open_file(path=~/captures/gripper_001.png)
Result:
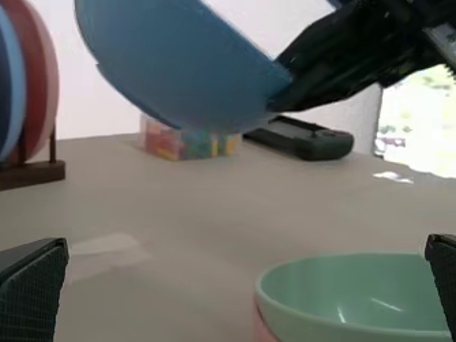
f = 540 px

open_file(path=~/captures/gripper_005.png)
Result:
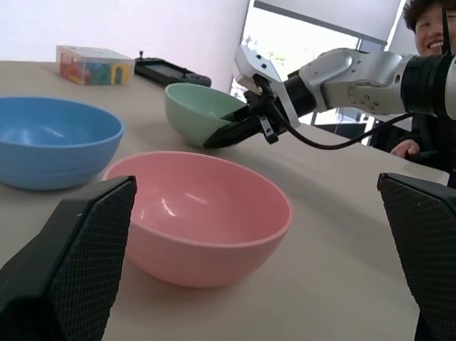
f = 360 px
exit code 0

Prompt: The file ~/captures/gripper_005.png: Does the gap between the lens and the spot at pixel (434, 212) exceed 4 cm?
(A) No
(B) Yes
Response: B

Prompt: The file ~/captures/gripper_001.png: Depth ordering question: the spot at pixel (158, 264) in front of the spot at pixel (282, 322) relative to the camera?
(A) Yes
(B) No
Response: B

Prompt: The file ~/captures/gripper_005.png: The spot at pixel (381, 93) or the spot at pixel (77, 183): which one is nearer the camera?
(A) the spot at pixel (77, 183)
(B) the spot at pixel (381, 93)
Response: A

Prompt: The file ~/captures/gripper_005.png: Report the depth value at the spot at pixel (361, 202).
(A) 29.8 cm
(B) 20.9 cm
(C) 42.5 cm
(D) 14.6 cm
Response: C

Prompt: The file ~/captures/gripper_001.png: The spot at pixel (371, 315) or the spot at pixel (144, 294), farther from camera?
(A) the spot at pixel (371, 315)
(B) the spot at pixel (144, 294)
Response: B

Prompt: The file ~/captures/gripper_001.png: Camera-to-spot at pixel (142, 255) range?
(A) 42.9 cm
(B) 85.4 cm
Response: A

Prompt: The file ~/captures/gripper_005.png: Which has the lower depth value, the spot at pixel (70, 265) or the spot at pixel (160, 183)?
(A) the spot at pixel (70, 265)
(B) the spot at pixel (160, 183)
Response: A

